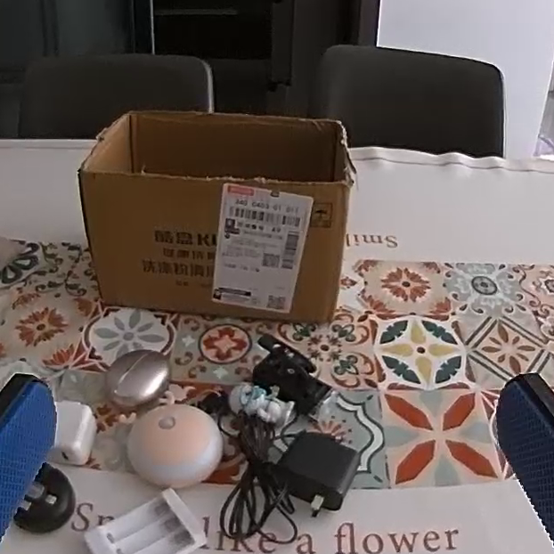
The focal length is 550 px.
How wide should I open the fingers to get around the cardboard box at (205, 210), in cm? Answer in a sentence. In reality, the cardboard box at (205, 210) is 23.5cm wide.
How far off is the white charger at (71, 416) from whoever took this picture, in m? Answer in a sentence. The white charger at (71, 416) sits 0.388m from the camera.
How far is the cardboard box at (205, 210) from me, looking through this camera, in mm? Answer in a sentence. From the lens, the cardboard box at (205, 210) is about 464mm away.
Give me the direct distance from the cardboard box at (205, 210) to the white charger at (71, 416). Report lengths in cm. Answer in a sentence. The estimated distance from the white charger at (71, 416) to the cardboard box at (205, 210) is 20.3cm.
